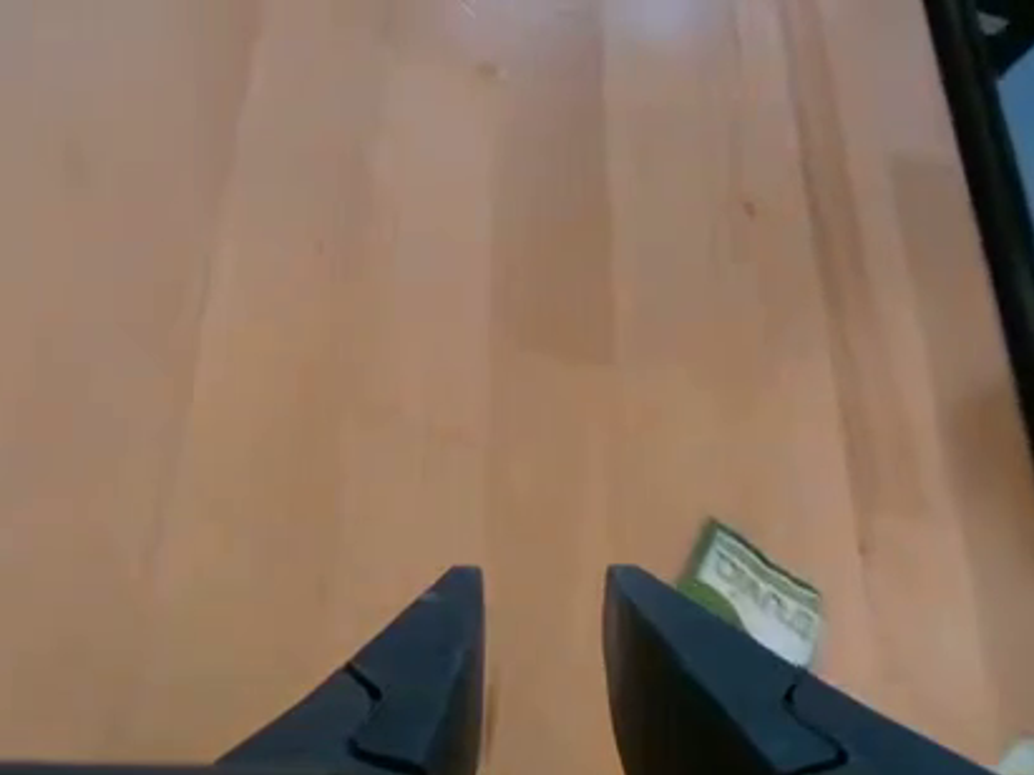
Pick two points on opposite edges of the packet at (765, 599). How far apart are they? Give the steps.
True span ≈ 5.3 cm
Endpoints: (692, 552), (821, 635)
Span in the image = sqrt((821 - 692)^2 + (635 - 552)^2) = 153 px
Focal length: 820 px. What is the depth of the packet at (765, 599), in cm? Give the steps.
Distance from the camera = focal length * true span / span in the image = 820 * 5.3 / 153 = 28.4 cm
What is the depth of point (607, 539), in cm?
26.9
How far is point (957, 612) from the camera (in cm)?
29.7
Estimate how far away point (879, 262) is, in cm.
35.3
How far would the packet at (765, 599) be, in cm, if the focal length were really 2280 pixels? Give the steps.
Distance from the camera = focal length * true span / span in the image = 2280 * 5.3 / 153 = 79.0 cm
